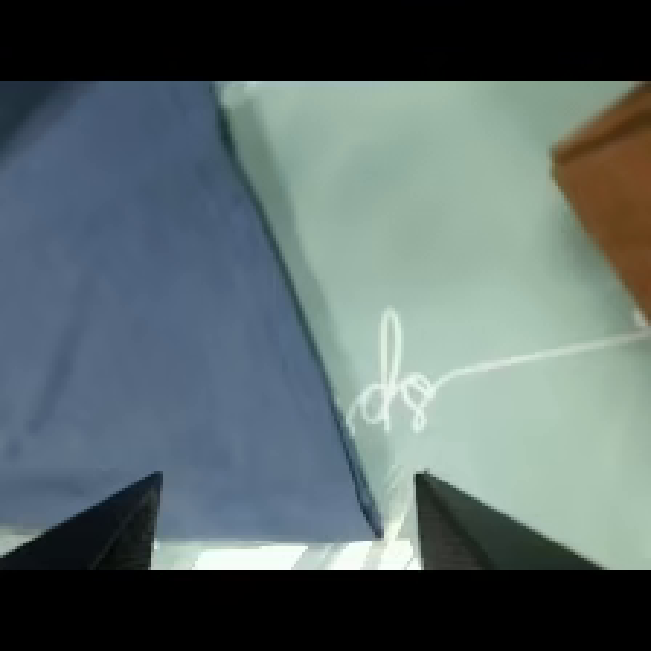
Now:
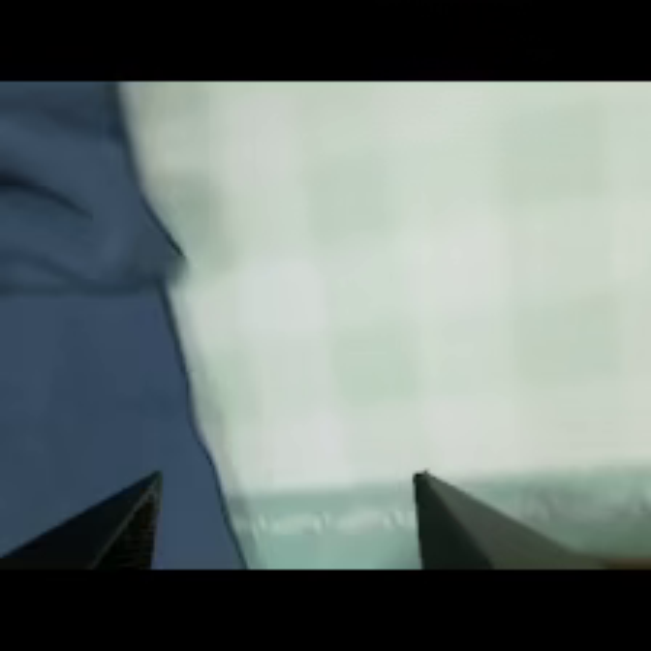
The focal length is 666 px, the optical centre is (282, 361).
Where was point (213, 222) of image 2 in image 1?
out of view
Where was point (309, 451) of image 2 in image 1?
out of view
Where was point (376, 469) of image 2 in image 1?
out of view
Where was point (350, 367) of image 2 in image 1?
out of view
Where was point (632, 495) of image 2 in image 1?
out of view
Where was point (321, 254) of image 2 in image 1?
out of view
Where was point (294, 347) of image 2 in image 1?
out of view
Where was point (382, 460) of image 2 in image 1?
out of view
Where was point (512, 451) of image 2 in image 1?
out of view
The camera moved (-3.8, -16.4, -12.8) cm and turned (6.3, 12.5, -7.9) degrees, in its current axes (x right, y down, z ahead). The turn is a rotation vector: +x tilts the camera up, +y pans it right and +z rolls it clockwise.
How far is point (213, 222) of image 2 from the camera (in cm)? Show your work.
Same point in image 1: out of view, so can't triangulate
Depth: about 33.2 cm
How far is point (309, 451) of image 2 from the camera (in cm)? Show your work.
Same point in image 1: out of view, so can't triangulate
Depth: about 34.6 cm
